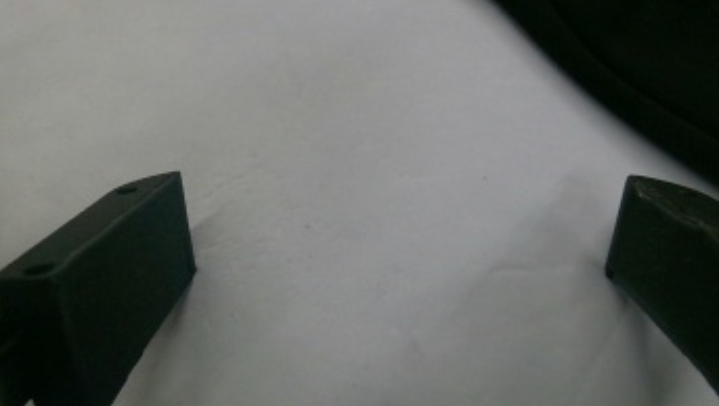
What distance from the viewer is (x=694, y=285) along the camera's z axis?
2.69 inches

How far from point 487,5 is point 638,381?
4.17 inches

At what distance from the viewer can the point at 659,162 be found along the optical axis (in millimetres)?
111

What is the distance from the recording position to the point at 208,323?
94 mm

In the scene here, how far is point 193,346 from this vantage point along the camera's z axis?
3.61 inches

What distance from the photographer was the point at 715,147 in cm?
11.0

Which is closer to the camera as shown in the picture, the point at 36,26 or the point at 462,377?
the point at 462,377

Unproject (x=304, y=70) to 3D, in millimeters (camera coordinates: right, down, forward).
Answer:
(-14, -35, 122)

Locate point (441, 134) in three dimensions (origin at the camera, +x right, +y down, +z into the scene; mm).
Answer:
(21, -17, 114)

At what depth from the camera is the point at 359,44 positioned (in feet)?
0.41

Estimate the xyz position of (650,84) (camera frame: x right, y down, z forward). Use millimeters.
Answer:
(78, -32, 118)

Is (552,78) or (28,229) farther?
(552,78)

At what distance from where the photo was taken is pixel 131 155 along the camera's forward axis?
0.11 m

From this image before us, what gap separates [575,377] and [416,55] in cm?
8.8

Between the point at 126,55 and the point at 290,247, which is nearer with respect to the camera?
the point at 290,247

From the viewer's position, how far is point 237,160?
11.0cm

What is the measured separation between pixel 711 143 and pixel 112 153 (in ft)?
0.48

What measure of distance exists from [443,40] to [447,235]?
58mm

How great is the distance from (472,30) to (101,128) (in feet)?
0.33

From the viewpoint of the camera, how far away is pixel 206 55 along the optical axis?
0.12m

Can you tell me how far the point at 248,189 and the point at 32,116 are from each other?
0.06 m
